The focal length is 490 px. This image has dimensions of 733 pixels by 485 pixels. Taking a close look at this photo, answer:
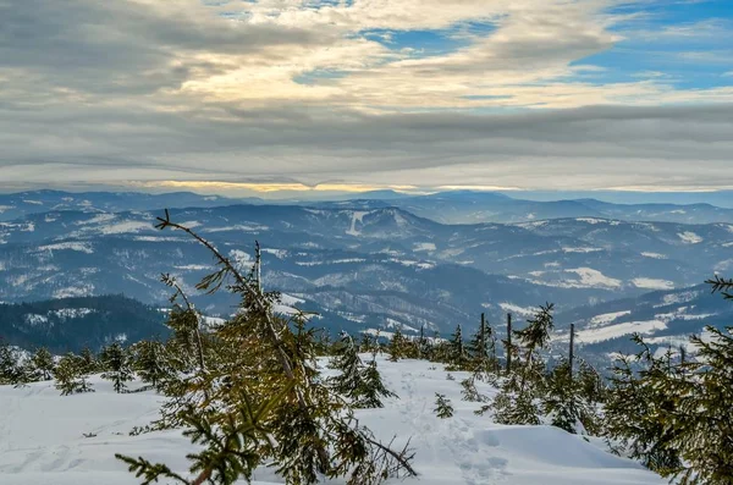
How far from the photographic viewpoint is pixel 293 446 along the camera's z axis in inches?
292

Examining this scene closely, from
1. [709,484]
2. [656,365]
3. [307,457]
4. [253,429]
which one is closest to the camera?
[253,429]

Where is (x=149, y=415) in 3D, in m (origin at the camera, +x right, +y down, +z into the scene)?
(-9.24, 7.39, 20.84)

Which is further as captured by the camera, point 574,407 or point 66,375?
point 66,375

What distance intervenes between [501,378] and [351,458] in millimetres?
29193

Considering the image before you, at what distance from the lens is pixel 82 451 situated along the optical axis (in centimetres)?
1088

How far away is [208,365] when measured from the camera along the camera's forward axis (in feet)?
87.9

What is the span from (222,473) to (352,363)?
629 inches

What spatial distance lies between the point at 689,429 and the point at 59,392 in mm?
28345

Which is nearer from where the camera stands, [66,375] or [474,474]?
[474,474]

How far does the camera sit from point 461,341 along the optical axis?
47062 mm

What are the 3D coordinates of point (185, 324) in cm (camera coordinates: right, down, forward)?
(-628, 283, 1694)

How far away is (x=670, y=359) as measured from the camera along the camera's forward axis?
40.7 ft

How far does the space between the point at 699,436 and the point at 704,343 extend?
3.97 feet

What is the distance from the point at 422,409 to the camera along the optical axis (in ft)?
53.8

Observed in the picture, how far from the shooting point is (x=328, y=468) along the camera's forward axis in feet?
26.1

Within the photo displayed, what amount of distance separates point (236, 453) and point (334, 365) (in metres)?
18.9

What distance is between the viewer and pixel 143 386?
91.1ft

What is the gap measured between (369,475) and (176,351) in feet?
78.3

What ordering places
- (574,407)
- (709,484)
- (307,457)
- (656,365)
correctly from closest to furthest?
(709,484) → (307,457) → (656,365) → (574,407)

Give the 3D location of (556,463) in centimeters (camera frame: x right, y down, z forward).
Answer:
(394, 458, 1014)

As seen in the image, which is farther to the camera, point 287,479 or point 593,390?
point 593,390

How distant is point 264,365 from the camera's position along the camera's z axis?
8125mm
